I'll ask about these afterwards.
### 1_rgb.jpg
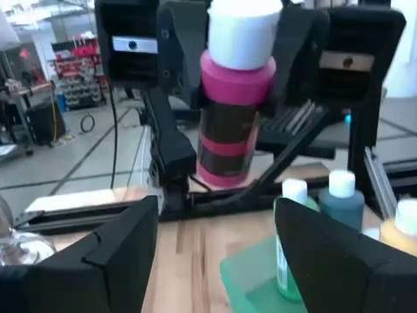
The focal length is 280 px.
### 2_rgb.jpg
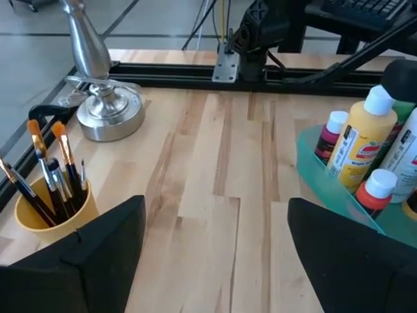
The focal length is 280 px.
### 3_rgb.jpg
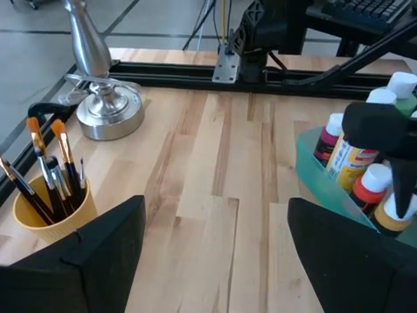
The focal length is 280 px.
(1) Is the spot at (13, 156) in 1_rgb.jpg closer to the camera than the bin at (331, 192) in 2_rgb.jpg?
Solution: no
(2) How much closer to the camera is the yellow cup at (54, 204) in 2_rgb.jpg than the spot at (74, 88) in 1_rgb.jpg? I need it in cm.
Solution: 485.6
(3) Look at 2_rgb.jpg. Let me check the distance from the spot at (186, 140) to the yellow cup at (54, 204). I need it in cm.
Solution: 25.2
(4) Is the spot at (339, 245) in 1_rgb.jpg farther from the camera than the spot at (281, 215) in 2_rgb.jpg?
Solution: no
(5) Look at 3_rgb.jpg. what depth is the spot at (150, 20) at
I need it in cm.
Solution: 308.7
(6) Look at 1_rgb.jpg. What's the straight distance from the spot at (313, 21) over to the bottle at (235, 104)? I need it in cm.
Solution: 7.7
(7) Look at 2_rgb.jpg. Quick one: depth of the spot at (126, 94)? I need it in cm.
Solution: 54.6
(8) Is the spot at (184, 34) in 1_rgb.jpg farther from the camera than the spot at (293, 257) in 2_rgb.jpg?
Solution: no
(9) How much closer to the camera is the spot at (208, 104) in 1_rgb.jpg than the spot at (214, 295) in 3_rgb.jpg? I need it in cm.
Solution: 20.0
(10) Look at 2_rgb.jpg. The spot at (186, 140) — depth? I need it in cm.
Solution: 51.3
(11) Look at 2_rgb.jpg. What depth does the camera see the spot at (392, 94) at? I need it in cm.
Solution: 27.1
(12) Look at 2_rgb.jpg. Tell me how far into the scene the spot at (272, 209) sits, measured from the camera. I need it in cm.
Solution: 40.8
